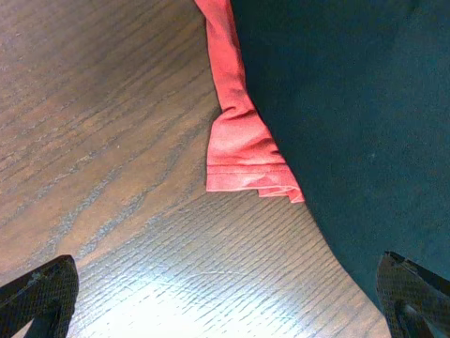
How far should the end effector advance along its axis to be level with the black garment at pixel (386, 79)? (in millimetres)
Roughly 176 millimeters ahead of the tips.
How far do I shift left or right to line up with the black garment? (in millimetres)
About 128 millimeters right.
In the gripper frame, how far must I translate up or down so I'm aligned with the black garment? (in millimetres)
35 millimeters up in the tool frame.
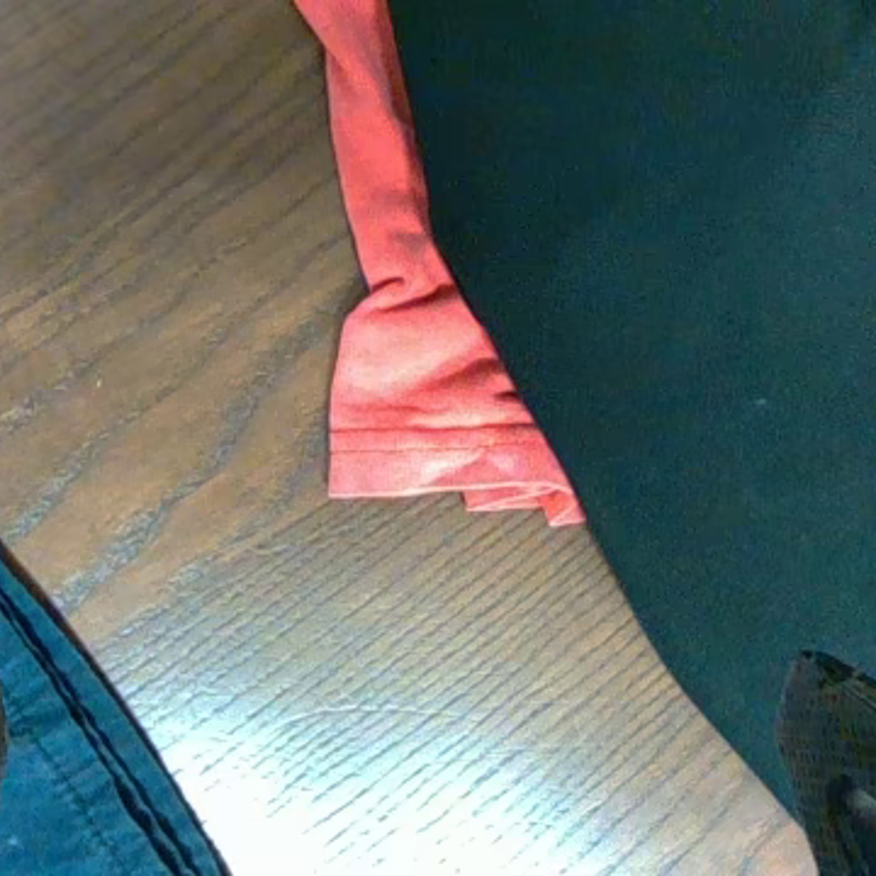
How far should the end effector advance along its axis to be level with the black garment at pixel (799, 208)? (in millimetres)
Roughly 176 millimeters ahead of the tips.
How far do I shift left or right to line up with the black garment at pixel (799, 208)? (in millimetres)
About 125 millimeters right.
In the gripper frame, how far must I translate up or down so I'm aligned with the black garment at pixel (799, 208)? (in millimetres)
35 millimeters up in the tool frame.
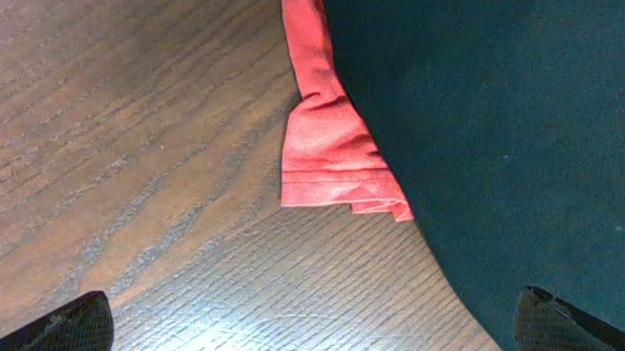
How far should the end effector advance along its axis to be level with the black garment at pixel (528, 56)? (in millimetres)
Roughly 176 millimeters ahead of the tips.
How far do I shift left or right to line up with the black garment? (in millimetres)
About 128 millimeters right.
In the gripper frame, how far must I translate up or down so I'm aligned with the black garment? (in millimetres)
35 millimeters up in the tool frame.
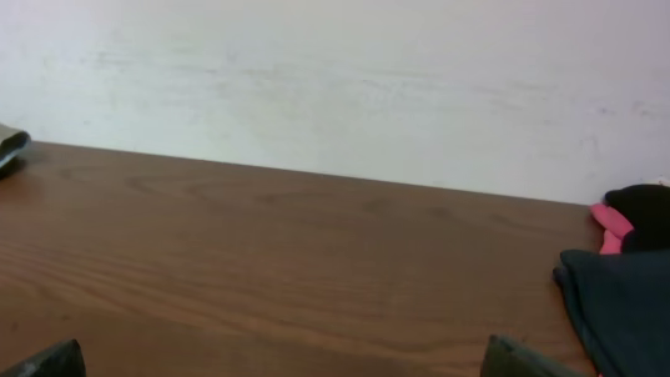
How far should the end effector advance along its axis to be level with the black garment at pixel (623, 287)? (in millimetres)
Roughly 246 millimeters ahead of the tips.
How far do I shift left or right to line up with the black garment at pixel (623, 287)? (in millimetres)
About 319 millimeters right.
